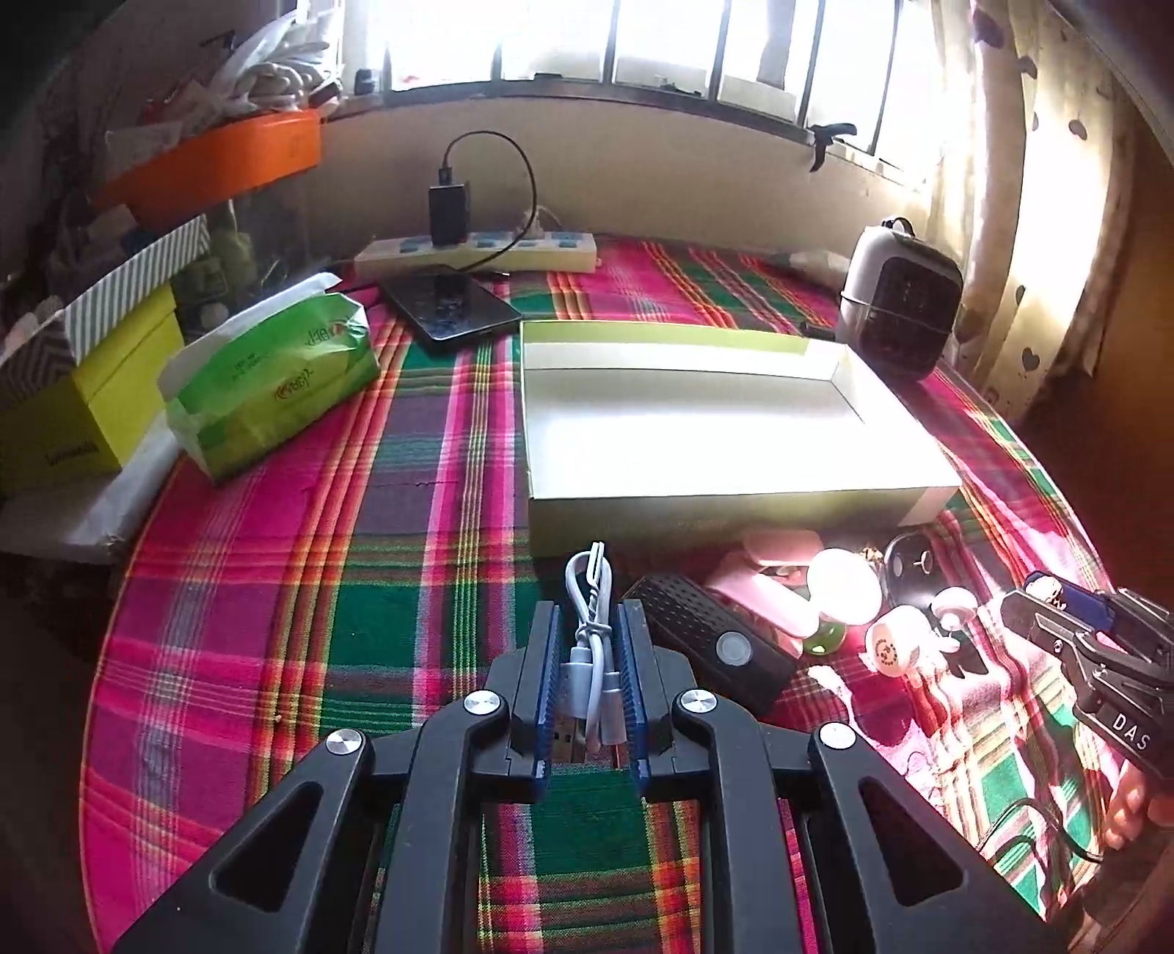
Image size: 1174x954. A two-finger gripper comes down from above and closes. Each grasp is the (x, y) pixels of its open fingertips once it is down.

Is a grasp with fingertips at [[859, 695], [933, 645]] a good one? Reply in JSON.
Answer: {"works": true}

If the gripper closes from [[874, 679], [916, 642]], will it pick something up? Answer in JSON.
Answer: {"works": true}

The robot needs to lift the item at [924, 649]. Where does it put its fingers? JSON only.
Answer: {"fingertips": [[864, 704], [896, 597]]}

